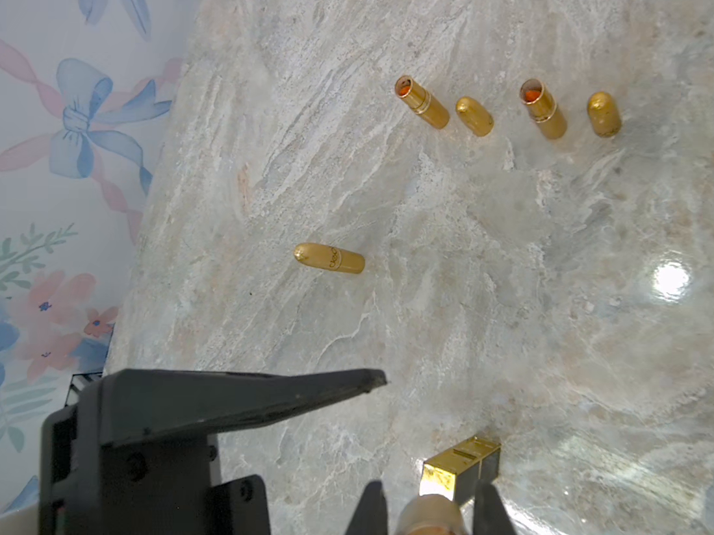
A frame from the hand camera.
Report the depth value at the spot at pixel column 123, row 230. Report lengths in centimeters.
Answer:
around 71.3 centimeters
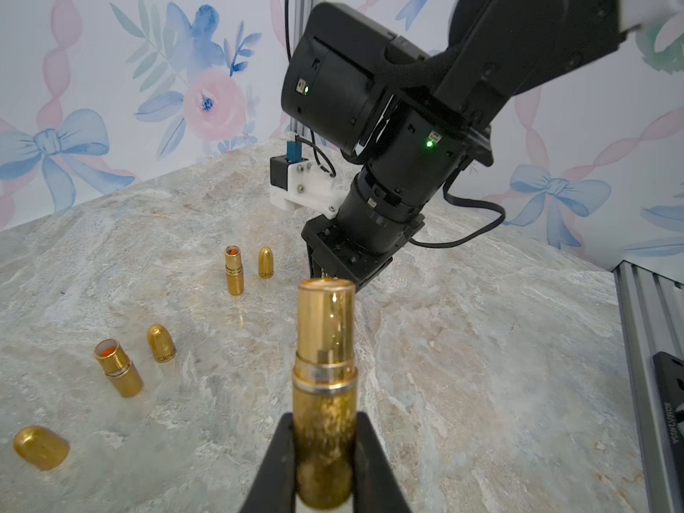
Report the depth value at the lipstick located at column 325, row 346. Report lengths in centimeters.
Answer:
around 7.5 centimeters
